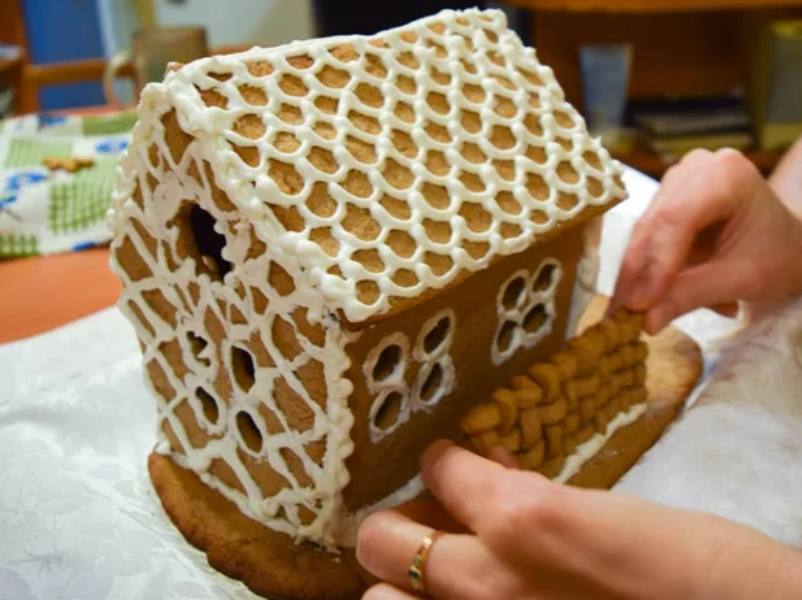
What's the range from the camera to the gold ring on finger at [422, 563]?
about 425 mm

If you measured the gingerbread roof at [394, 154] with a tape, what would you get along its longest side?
about 175 mm

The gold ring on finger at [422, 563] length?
about 21 mm

